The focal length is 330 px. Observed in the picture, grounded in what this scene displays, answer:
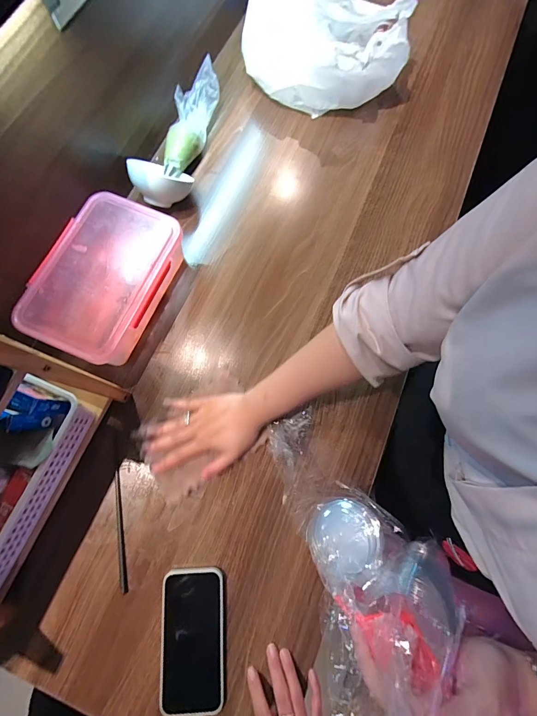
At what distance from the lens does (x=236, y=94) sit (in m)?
0.676

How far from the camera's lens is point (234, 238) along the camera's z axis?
2.035 feet

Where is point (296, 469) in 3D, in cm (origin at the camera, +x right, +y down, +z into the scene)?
(4.3, 17.0, 50.6)

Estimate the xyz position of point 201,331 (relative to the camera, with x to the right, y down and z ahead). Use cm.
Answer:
(-11.2, -4.4, 55.8)

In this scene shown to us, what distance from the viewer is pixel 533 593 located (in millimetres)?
191

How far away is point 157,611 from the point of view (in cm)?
46.5

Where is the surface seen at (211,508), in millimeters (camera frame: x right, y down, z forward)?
(-86, 228, 503)

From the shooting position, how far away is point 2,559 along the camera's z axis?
41.8 cm

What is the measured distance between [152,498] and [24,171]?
1.688 feet

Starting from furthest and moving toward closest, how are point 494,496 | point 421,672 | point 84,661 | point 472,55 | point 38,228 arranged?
point 472,55 > point 38,228 > point 84,661 > point 421,672 > point 494,496

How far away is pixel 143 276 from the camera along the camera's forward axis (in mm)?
505

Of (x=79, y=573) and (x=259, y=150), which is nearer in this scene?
(x=79, y=573)

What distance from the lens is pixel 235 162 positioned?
26.11 inches

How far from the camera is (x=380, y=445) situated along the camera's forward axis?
528mm

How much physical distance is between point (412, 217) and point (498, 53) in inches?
22.29

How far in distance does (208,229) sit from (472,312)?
1.696 feet

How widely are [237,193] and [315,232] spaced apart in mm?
175

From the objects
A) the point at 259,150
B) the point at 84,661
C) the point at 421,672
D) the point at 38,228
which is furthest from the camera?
the point at 259,150

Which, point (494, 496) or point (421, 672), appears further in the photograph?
point (421, 672)

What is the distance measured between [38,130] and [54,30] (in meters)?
0.123

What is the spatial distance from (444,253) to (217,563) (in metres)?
0.483

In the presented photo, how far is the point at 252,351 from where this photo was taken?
55.8 centimetres

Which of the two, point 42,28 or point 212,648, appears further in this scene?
point 212,648
